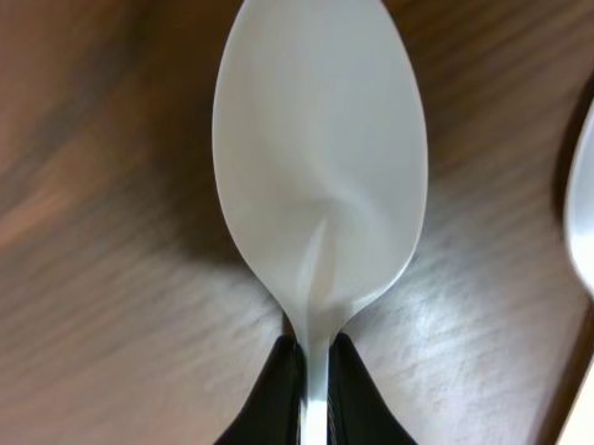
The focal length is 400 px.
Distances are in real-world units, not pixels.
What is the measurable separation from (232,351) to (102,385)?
0.044 m

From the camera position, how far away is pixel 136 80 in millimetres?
82

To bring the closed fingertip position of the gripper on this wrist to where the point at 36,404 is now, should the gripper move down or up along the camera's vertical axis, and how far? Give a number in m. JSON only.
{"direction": "down", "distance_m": 0.024}

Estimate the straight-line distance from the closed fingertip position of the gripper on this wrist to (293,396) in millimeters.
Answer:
30

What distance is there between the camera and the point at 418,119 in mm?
79

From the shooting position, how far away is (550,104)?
0.253ft

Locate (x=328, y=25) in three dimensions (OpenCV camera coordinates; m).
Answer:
(0.006, -0.036, 0.073)

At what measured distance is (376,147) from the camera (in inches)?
3.21

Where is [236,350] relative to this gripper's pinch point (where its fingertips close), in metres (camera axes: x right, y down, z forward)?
(-0.019, 0.001, 0.017)

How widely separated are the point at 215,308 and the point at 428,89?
74mm

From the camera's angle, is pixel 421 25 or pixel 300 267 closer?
pixel 421 25

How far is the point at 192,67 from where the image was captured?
80 millimetres

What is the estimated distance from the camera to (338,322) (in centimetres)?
9.8

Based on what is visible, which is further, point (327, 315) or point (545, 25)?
point (327, 315)

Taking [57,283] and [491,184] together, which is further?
[57,283]

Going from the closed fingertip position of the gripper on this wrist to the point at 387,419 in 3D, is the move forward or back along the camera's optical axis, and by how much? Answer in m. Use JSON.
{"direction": "back", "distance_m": 0.037}

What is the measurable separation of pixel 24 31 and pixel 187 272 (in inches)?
2.40

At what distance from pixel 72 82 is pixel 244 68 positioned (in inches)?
1.44

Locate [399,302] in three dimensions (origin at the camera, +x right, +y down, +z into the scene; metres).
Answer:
(0.026, 0.020, 0.100)

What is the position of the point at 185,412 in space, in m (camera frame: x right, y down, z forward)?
(-0.035, 0.059, 0.125)

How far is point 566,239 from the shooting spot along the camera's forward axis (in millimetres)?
89

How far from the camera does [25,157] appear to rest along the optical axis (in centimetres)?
9.2

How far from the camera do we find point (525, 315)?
0.099 metres

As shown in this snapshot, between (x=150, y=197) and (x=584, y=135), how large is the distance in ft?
0.303

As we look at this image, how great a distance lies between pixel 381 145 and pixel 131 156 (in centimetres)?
5.4
